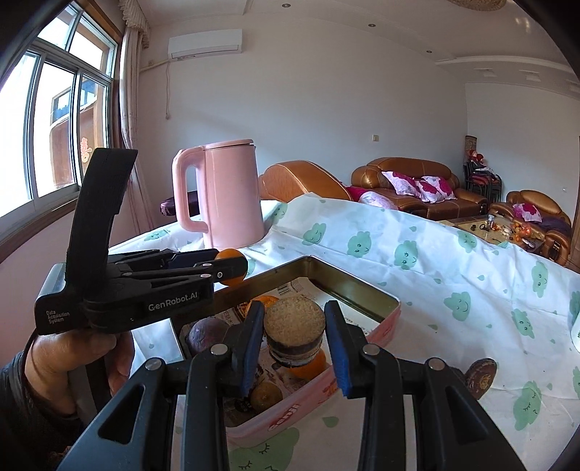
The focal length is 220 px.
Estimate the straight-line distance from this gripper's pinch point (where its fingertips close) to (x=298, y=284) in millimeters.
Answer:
180

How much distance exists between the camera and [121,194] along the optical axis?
0.090 metres

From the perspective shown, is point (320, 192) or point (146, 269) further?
point (320, 192)

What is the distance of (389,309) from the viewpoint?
0.217 meters

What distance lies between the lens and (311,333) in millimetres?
106

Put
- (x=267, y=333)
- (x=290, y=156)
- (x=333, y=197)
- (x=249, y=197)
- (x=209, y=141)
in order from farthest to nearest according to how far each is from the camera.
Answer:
(x=290, y=156)
(x=209, y=141)
(x=333, y=197)
(x=249, y=197)
(x=267, y=333)

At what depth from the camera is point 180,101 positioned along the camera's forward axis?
5.677ft

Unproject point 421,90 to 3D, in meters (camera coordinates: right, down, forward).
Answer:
(2.035, -2.531, 2.409)

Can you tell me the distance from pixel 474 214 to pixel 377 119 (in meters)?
1.905

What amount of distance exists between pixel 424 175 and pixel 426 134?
86.8 centimetres

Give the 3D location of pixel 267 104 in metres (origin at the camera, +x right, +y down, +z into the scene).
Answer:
(-0.274, -1.579, 2.040)

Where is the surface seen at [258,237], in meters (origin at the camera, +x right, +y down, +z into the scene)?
(-0.073, -0.025, 0.468)

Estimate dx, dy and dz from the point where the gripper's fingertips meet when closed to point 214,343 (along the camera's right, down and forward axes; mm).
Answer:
(-68, 43, 40)

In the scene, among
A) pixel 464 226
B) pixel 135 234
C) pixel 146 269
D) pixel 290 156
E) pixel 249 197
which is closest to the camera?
pixel 146 269

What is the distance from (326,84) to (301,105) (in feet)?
1.488

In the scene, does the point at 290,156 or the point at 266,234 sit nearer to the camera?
the point at 266,234

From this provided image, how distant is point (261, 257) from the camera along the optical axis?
383 mm

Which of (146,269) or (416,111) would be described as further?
(416,111)

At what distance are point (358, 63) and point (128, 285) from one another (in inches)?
129.21

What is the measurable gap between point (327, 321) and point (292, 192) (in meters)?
1.352

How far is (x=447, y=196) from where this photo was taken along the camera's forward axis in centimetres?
238.8

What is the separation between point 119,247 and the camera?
0.388 m

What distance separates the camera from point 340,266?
36.2cm

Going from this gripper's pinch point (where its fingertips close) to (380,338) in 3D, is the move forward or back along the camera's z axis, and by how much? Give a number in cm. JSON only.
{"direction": "forward", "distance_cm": 5.5}

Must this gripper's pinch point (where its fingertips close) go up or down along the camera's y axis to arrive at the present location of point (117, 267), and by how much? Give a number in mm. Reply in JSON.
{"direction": "up", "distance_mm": 24}

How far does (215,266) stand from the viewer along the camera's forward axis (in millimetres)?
168

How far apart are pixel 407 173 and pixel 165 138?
2923 mm
